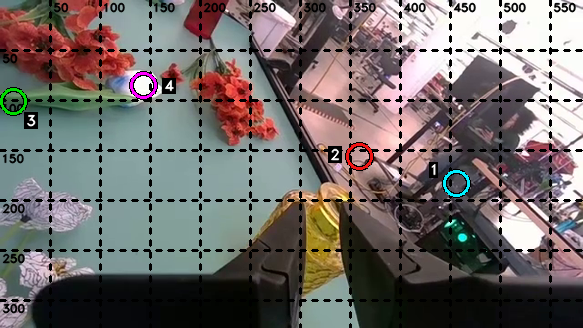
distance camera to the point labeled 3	8.4 in.
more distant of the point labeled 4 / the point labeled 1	The point labeled 1.
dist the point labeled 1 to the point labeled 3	122.3 in.
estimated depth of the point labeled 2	130.8 in.
